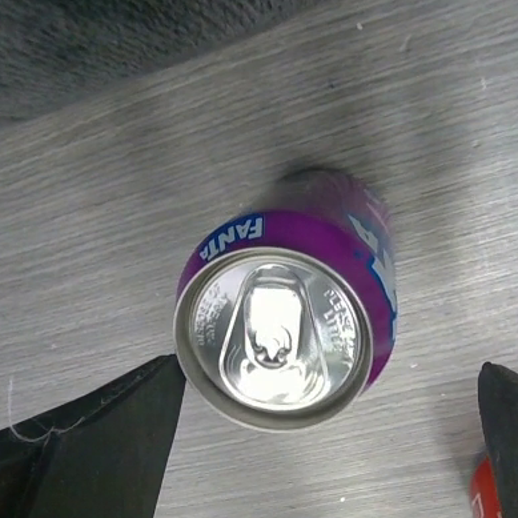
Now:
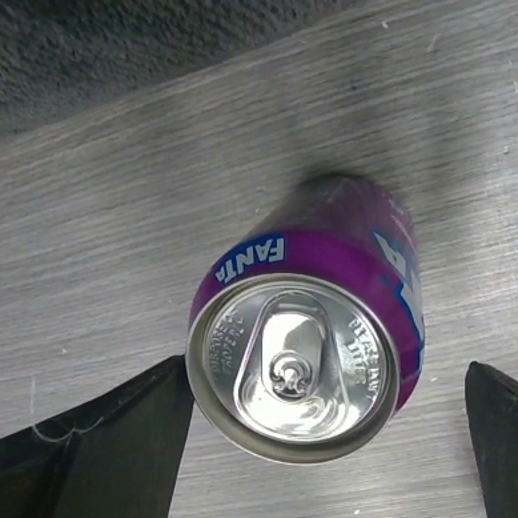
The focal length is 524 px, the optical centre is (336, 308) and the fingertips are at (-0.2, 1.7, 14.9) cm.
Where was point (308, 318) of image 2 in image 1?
[287, 290]
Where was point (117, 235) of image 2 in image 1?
[106, 230]
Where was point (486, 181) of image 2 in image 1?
[458, 173]
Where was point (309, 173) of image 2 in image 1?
[290, 168]
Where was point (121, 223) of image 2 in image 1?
[110, 218]
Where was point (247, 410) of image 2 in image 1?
[231, 381]
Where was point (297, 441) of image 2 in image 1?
[278, 410]
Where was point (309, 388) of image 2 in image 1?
[289, 357]
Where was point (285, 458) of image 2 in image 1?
[267, 425]
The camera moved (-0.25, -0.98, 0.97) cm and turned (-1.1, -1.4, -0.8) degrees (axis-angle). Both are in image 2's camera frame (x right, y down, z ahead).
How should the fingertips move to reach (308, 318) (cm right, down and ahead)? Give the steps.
Same point in image 1: (287, 290)
Lens distortion: small
Without the rotation = (287, 290) rotated by (1.1, 1.4, 0.8) degrees = (300, 279)
Disparity in y = 279 - 318 = -39 px
Pixels from centre = 279 - 308 = -29 px
Depth = (focal length × move down - pixels from centre × move ahead) / disparity = (524 × (-0.98) - (-29) × 0.97) / (-39) = (-513.52 - (-28.13)) / (-39) = -485.39 / (-39) = 12.4 cm
Right of the camera = (x - centre x) × depth / focal length = (308 - 336) × 12.4 / 524 = -0.7 cm
Down from the camera = (y - centre y) × depth / focal length = (318 - 308) × 12.4 / 524 = 0.2 cm
Offset = (right, down, depth) - fingertips = (-0.7, 0.2, 12.4) - (-0.2, 1.7, 14.9) = (-0.5, -1.5, -2.5) cm
Is that point where the fingertips would close? no
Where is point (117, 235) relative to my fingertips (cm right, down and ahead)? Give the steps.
Same point in image 1: (106, 230)
Lens distortion: small
Without the rotation = (106, 230) rotated by (1.1, 1.4, 0.8) degrees = (122, 217)
Disparity in y = 217 - 235 = -18 px
Pixels from centre = 217 - 308 = -91 px
Depth = (focal length × move down - pixels from centre × move ahead) / disparity = (524 × (-0.98) - (-91) × 0.97) / (-18) = (-513.52 - (-88.27)) / (-18) = -425.25 / (-18) = 23.6 cm
Right of the camera = (x - centre x) × depth / focal length = (117 - 336) × 23.6 / 524 = -9.9 cm
Down from the camera = (y - centre y) × depth / focal length = (235 - 308) × 23.6 / 524 = -3.3 cm
Offset = (right, down, depth) - fingertips = (-9.9, -3.3, 23.6) - (-0.2, 1.7, 14.9) = (-9.7, -5.0, 8.7) cm
Is that point where the fingertips would close? no
